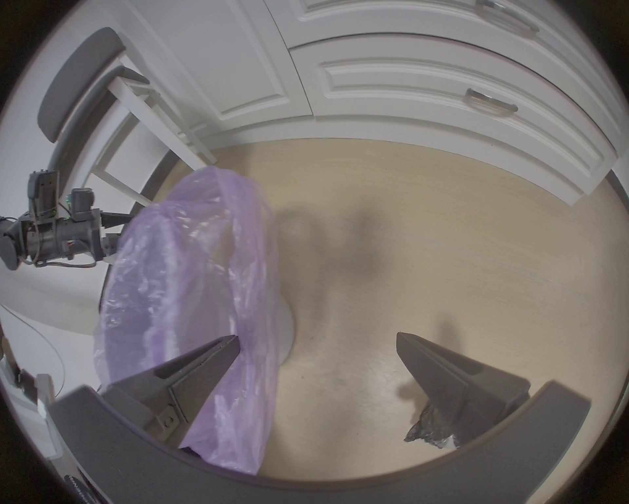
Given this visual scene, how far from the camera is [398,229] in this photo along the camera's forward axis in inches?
11.80

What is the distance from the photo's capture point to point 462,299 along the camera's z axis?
224mm

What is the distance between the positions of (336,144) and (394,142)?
15.7 centimetres

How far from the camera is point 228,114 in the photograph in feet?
1.416

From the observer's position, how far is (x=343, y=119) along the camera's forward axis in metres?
0.362

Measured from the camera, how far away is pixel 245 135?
533 mm

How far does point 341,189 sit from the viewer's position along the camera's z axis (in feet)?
1.210

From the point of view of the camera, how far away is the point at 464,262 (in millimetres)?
241

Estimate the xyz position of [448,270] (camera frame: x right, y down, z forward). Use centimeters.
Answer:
(23.4, 3.2, 24.7)

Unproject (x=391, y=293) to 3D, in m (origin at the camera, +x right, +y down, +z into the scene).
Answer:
(0.130, 0.069, 0.268)

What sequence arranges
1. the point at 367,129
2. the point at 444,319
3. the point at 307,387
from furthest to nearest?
the point at 367,129 → the point at 307,387 → the point at 444,319

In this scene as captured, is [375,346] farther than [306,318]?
No

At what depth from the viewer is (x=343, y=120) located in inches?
14.43

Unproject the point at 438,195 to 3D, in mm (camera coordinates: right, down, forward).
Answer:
(258, -118, 295)

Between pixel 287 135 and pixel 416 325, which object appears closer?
pixel 416 325

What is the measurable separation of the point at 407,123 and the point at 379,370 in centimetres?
50.2

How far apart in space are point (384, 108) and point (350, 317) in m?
0.436

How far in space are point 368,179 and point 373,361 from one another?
0.359 metres

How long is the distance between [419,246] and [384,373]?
0.226m

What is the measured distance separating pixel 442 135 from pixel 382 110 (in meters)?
0.151

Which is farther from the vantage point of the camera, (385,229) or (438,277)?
(385,229)

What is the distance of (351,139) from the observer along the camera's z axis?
417 mm

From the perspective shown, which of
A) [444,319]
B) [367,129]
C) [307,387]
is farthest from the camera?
[367,129]
